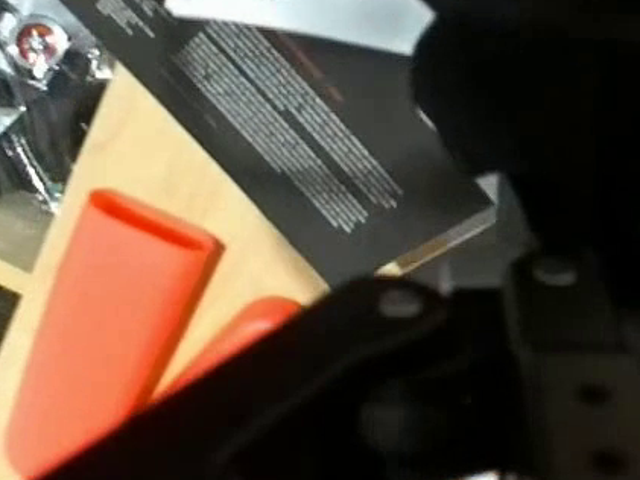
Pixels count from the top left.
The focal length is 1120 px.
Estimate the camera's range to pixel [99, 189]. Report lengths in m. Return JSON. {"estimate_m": 0.369}
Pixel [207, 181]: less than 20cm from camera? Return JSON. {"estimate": false}
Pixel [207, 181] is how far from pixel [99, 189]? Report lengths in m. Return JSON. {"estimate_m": 0.036}
